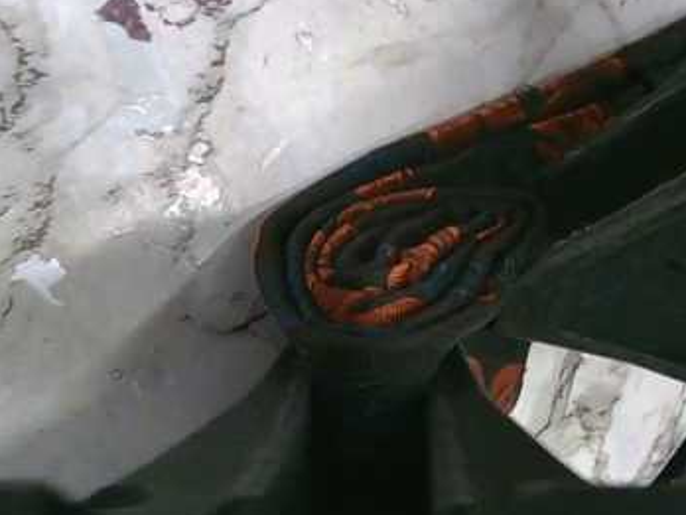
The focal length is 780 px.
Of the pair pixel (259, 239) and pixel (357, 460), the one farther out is pixel (259, 239).
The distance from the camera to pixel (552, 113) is 0.194 m.
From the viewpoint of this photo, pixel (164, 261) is 0.144 m away.
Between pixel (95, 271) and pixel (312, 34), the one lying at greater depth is pixel (312, 34).
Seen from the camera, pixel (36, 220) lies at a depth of 0.129 m.
